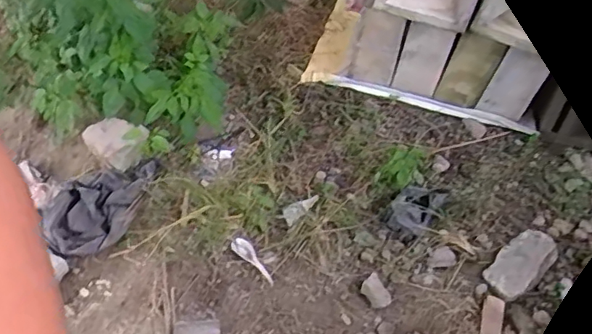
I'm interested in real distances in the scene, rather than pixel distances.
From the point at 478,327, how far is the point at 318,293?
11.00 inches

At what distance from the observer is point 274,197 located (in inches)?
44.71

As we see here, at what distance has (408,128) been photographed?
4.210 ft

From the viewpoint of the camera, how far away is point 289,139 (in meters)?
1.220

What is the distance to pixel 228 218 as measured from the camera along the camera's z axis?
1075 millimetres

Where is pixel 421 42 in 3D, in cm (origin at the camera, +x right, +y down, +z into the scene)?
(28.4, -28.0, 127.0)

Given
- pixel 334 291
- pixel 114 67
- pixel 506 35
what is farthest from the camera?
pixel 506 35

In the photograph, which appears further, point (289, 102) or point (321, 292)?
point (289, 102)

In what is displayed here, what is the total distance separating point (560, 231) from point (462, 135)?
0.284 metres

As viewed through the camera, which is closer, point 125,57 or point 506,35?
point 125,57

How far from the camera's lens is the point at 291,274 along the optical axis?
3.352ft

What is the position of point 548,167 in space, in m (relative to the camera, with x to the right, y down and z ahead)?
(0.558, 0.001, 1.247)

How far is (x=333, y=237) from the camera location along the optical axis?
42.36 inches

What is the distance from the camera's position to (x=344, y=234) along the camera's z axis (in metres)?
1.078

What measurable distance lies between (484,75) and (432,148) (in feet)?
0.706

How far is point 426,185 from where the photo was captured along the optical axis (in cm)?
112.5

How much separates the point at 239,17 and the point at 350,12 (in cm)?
41.6

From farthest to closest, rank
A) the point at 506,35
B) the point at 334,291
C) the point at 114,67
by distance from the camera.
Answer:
1. the point at 506,35
2. the point at 114,67
3. the point at 334,291

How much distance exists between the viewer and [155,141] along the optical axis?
1.076m

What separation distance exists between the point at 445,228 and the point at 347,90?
427 mm

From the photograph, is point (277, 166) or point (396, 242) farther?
point (277, 166)

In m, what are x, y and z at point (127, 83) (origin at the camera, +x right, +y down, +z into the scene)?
(-0.332, -0.163, 1.109)

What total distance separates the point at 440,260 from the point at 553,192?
332 mm
